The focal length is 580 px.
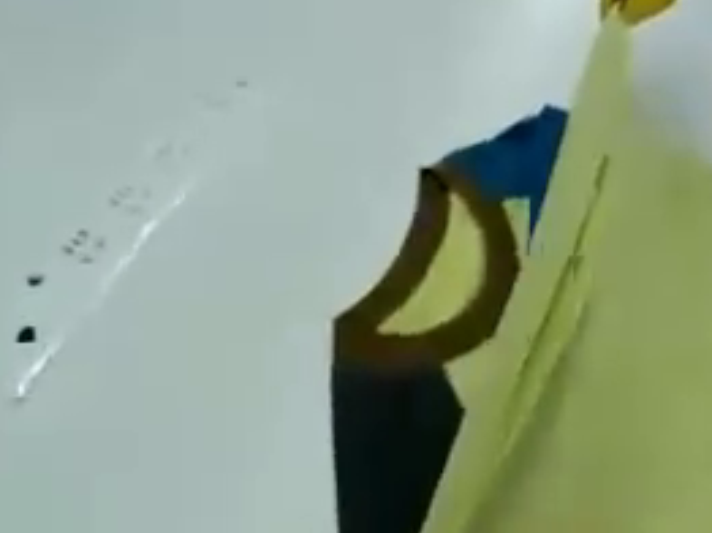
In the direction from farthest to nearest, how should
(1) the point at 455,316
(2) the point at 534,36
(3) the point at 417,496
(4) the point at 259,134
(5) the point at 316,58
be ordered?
1. (2) the point at 534,36
2. (5) the point at 316,58
3. (4) the point at 259,134
4. (1) the point at 455,316
5. (3) the point at 417,496

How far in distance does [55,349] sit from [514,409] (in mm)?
214

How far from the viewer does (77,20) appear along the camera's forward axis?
0.465m

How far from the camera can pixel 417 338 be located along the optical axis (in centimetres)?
26.2

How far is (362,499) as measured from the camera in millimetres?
213

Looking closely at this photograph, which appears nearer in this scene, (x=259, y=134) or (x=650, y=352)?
(x=650, y=352)

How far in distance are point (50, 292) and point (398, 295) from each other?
0.179 meters

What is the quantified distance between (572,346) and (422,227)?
0.102m

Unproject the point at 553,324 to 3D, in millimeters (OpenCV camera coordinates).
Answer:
(93, 27, 262)

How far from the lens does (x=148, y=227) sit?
0.988 feet

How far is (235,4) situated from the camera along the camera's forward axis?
482mm

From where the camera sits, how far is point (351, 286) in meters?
0.283

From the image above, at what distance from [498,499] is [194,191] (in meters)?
0.229

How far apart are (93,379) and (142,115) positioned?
198mm

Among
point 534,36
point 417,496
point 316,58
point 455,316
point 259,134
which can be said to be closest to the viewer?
point 417,496

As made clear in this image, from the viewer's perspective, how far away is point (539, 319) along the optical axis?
257 mm

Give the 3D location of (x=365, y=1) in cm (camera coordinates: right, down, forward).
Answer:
(0.4, -24.8, 49.9)

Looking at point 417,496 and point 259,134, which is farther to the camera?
point 259,134

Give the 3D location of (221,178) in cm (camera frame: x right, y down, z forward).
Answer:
(-7.8, -5.2, 32.8)

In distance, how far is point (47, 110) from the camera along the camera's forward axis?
37.1 cm

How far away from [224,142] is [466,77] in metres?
0.191

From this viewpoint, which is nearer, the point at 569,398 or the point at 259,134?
the point at 569,398

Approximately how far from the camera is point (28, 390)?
23.4cm
